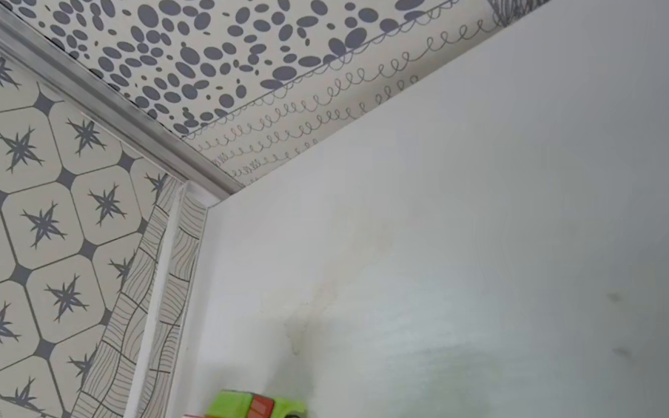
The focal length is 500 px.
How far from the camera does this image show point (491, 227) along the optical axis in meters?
0.176

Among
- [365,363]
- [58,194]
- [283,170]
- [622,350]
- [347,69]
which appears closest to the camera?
[622,350]

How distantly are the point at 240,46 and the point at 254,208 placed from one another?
0.768 feet

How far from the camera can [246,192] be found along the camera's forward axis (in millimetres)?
290

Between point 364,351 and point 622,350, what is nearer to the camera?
point 622,350

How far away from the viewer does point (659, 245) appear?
0.472 ft

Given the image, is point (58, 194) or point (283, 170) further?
point (58, 194)

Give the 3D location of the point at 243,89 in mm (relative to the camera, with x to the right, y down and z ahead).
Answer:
(-96, -112, 511)

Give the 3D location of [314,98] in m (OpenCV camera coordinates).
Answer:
(-0.024, -0.097, 0.500)

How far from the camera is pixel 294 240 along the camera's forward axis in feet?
0.783

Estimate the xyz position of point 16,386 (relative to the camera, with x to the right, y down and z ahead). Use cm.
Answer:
(-33.3, 17.3, 45.0)

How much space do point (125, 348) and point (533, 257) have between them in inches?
20.33

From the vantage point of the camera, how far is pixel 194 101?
1.798ft

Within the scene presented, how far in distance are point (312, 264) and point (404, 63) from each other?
0.862 feet

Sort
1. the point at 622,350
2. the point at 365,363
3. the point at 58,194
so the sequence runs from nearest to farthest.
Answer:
the point at 622,350 < the point at 365,363 < the point at 58,194

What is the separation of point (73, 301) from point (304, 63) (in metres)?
0.344

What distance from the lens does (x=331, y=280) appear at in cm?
21.0

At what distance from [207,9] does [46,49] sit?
214 mm

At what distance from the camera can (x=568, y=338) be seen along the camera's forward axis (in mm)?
144

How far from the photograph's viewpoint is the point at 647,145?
160 mm

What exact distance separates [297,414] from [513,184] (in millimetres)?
104

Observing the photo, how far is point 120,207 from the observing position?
574 mm

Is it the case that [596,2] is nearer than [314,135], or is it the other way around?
[596,2]
